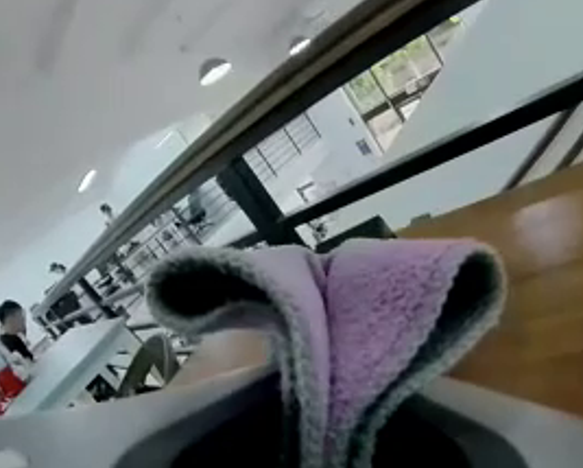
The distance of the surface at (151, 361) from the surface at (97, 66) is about 20 ft.
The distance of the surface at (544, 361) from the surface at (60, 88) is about 22 ft.
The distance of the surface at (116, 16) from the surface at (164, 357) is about 18 ft.
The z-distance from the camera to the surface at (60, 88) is 16 ft.
